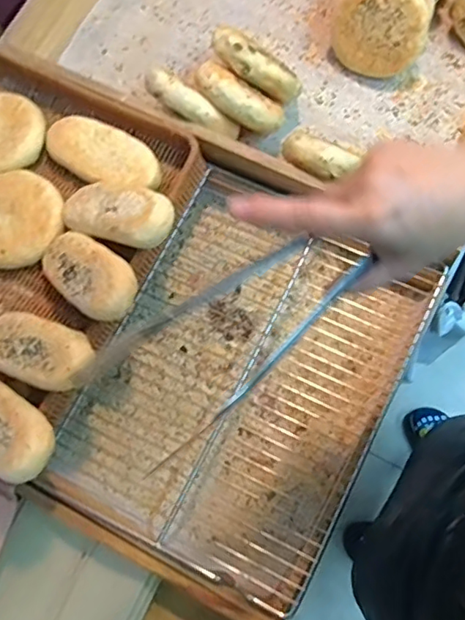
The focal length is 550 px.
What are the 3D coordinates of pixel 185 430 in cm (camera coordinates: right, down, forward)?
(-5.1, 13.6, 63.0)

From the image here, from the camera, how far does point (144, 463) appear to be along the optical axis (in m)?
0.62

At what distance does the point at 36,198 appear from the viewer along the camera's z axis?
2.129 ft

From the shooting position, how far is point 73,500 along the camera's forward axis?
0.59 meters

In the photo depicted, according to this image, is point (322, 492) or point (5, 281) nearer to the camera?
point (322, 492)

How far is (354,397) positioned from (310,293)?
0.432ft

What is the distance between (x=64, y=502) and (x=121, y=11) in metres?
0.65

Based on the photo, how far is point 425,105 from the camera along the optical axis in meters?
0.69

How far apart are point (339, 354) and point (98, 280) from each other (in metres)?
0.26

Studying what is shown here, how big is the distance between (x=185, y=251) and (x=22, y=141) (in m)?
0.22

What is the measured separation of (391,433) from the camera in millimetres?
1324

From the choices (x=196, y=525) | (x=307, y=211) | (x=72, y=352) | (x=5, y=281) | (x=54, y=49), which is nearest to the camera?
(x=307, y=211)

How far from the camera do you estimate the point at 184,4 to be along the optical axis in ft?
2.60

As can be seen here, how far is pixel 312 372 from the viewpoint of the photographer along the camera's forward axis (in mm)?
609

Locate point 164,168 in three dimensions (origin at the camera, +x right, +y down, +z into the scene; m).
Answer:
(-0.077, -0.165, 0.668)

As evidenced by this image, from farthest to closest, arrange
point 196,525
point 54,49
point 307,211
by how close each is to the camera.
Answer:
1. point 54,49
2. point 196,525
3. point 307,211

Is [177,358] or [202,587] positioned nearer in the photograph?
[202,587]

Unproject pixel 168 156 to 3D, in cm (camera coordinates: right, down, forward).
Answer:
(-7.4, -18.1, 67.6)

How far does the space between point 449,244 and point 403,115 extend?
0.42 meters

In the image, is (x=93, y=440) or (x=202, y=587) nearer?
(x=202, y=587)

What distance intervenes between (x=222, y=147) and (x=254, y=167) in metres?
0.04

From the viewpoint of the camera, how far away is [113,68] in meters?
0.78

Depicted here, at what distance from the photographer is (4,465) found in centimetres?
51.1
